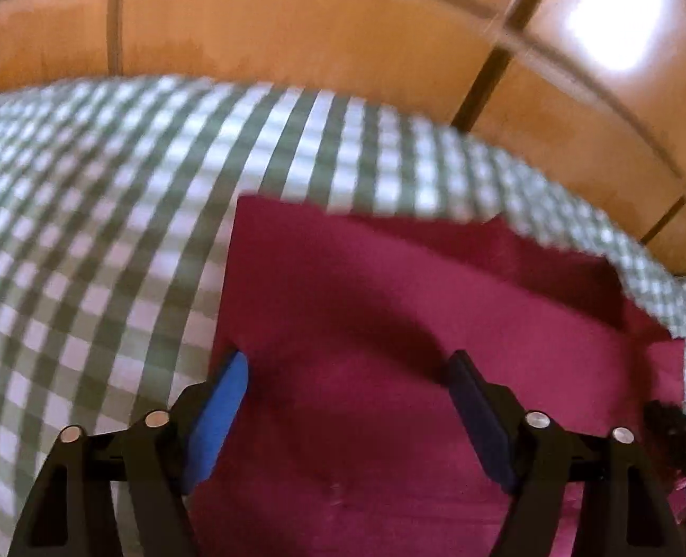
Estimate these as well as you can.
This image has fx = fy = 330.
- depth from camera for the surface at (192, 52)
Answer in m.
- Looks like 0.229 meters.
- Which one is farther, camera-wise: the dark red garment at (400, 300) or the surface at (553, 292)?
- It would be the surface at (553, 292).
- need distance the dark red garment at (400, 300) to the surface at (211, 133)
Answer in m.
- Looks like 0.166 meters.
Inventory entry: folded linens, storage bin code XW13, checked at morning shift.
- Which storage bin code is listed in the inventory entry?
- XW13
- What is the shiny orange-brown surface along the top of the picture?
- Tiles
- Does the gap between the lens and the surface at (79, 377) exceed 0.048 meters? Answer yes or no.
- Yes.
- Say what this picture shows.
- A dark red piece of fabric lies on a green and white checked surface, with two gripper fingers reaching in from the bottom of the view.
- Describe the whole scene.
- A maroon cloth item, loosely folded, rests on a green and white checkered covering. Orange-brown tiles with dark lines between them run along the top, with a bright reflection at the upper right. Two dark gripper fingers with blue pads come in from the bottom edge.
